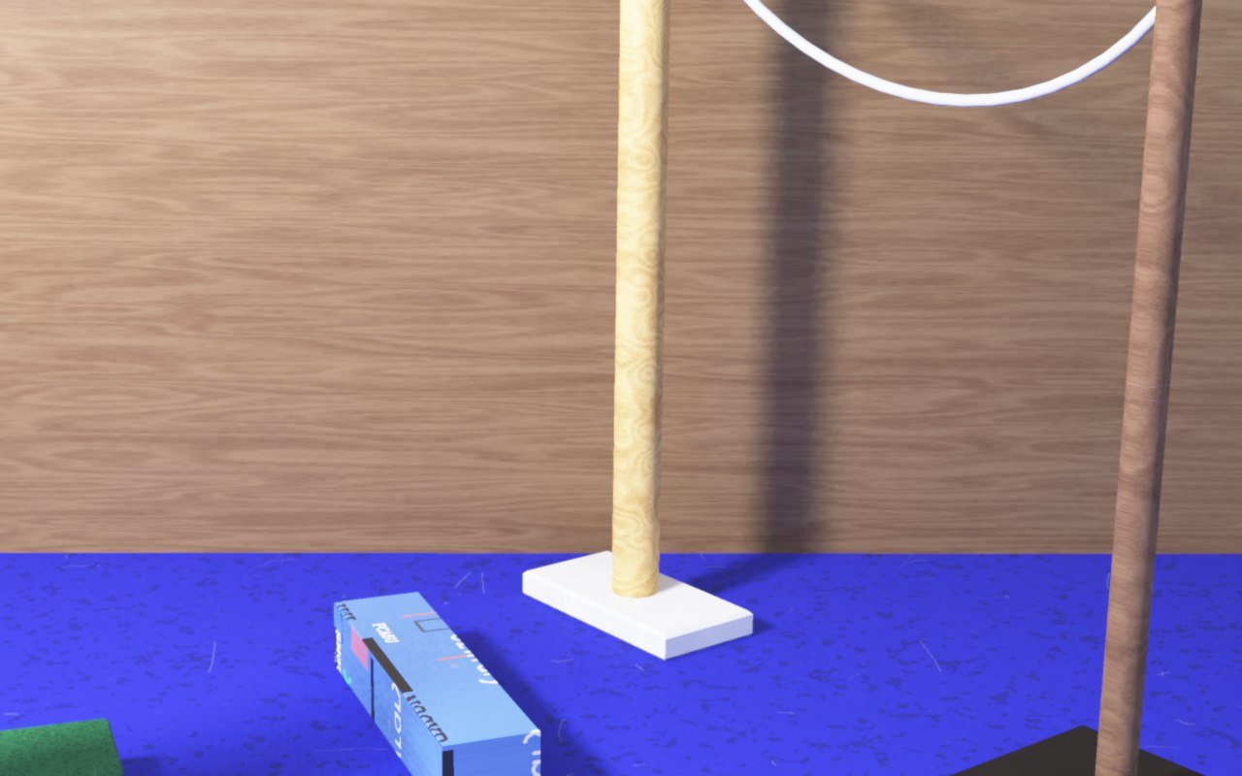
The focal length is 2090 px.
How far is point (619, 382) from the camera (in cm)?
112.4
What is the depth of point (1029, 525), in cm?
127.3
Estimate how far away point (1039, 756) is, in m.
0.958
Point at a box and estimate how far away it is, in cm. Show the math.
Location: (430, 691)
Edge pixels: (384, 734), (473, 656)
Size in pixels = sqrt((473 - 384)^2 + (734 - 656)^2) = 118 px
Real size: about 5.6 cm
Distance = focal length * real size / size in pixels = 2090 * 5.6 / 118 = 99.2 cm
